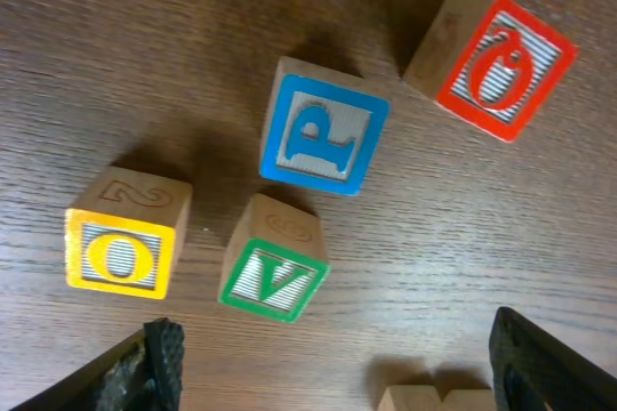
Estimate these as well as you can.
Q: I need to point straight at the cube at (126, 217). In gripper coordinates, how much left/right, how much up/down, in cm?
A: Left 5.7 cm, up 2.1 cm
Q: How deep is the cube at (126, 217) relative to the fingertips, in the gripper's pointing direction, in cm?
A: 2.5 cm
